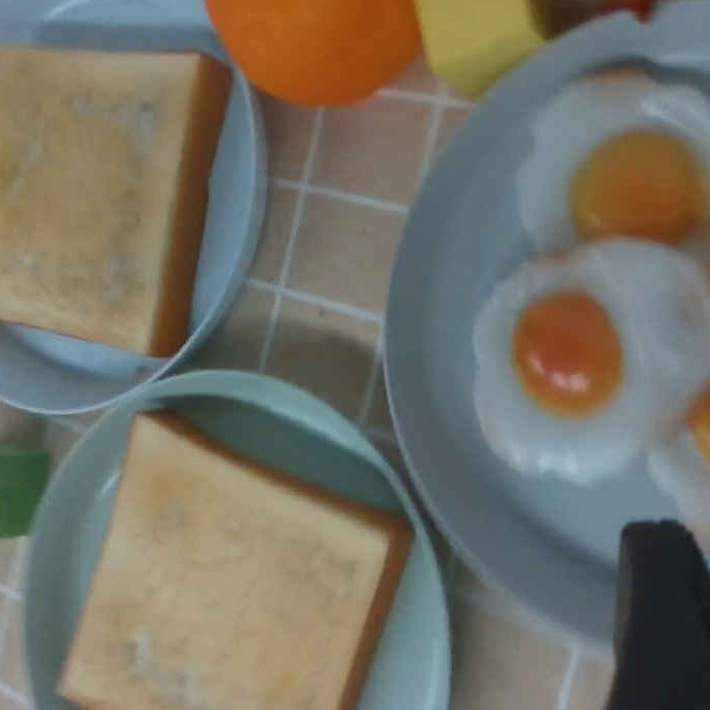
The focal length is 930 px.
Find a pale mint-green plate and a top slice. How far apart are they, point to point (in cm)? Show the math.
Pale mint-green plate: pixel (255, 413), depth ≈ 35.4 cm
Top slice: pixel (100, 117), depth ≈ 37.8 cm
Gap across the image ≈ 13.6 cm
Depth gap = 37.8 - 35.4 = 2.4 cm
Total distance = √(gap across the image² + depth gap²) = √(13.6² + 2.4²) = 13.8 cm
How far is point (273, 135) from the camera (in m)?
0.362
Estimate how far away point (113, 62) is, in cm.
37.6
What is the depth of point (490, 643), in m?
0.309
